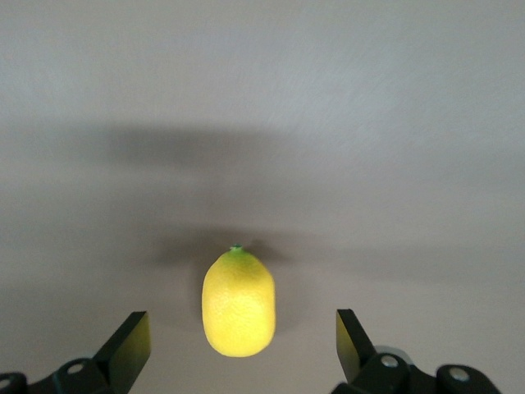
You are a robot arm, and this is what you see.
Prompt: Any idea how wide the lemon is?
[1] 1 inch
[2] 2 inches
Response: 2

Prompt: Quick one: depth of the lemon?
[1] 5 inches
[2] 9 inches
[3] 3 inches
Response: 2

Prompt: How far does the lemon extend at its longest?
[1] 5 inches
[2] 2 inches
[3] 3 inches
[4] 8 inches
Response: 3

